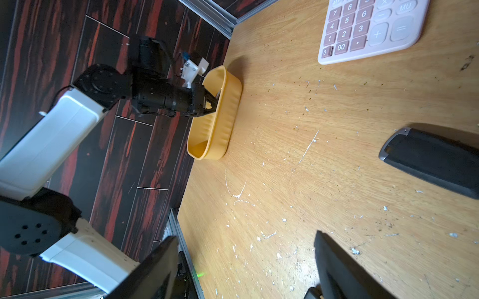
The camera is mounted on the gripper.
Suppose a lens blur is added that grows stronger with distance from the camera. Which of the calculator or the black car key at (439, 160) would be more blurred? the calculator
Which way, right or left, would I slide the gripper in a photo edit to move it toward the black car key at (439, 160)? right
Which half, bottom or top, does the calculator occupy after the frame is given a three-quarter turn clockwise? top
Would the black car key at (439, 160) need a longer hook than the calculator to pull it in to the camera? no
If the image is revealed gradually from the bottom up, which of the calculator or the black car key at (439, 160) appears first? the black car key
